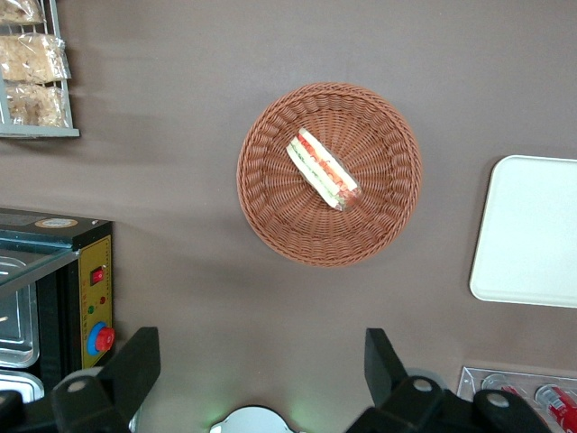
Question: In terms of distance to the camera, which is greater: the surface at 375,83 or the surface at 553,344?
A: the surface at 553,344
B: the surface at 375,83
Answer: A

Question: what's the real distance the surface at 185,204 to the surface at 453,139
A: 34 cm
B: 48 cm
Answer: B

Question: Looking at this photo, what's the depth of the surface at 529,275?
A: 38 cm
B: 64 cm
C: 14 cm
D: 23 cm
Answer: B

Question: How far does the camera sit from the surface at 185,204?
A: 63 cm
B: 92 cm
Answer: A

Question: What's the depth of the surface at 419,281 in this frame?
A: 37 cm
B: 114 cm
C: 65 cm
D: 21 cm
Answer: C

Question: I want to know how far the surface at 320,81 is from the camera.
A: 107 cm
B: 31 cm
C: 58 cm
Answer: C

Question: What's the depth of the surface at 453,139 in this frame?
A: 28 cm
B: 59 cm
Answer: B

